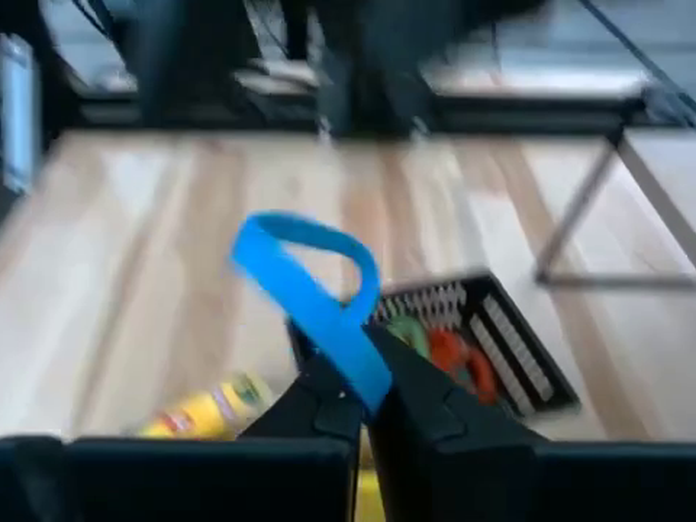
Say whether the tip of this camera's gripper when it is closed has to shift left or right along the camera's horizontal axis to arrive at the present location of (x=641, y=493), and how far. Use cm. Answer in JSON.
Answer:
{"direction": "right", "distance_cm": 1.9}

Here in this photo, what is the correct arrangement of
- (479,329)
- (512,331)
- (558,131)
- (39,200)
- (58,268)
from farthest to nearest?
1. (558,131)
2. (39,200)
3. (58,268)
4. (479,329)
5. (512,331)

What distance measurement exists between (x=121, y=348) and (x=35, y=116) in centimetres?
30.0

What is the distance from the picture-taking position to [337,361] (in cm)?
7.5

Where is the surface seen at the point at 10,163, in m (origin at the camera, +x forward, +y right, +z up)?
(0.460, -0.348, 0.101)

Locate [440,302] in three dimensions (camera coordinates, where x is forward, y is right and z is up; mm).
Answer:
(352, 67, -30)

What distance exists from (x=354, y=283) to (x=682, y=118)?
471 millimetres

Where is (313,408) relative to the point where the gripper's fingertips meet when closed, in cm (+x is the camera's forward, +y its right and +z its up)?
(-4.4, -0.8, -0.2)

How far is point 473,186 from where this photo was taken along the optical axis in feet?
1.673

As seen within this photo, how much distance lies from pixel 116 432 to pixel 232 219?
0.721 ft

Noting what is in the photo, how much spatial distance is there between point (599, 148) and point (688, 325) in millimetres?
255

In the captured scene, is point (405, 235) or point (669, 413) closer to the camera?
point (669, 413)

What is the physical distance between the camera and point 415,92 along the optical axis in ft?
1.916

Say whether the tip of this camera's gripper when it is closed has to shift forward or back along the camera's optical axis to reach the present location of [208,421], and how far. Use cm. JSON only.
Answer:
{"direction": "forward", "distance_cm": 18.3}

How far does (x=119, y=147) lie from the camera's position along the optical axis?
1.722 ft

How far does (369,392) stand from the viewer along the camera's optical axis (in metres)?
0.076

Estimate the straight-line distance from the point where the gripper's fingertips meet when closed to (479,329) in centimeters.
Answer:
26.8

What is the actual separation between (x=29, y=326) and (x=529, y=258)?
0.430 metres

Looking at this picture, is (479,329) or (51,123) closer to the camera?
(479,329)

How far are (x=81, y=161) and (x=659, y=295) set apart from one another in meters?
0.584

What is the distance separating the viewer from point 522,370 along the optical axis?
0.320 meters

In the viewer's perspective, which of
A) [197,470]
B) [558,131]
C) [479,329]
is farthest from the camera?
[558,131]

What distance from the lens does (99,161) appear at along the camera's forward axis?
19.83 inches

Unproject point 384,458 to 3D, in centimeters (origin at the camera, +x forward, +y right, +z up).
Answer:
(8.0, 0.6, -3.4)

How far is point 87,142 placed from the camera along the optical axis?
1.725 ft

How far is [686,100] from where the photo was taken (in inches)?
24.28

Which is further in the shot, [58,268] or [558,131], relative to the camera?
[558,131]
